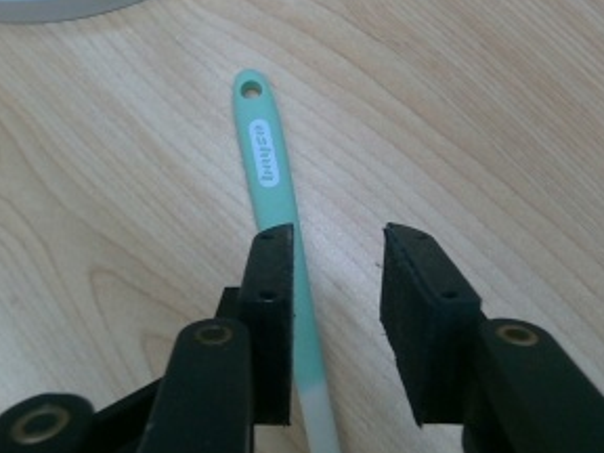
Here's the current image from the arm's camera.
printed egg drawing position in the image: Printed egg drawing not visible
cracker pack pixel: No cracker pack in this image
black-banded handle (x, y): Not found
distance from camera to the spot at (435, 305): 0.07m
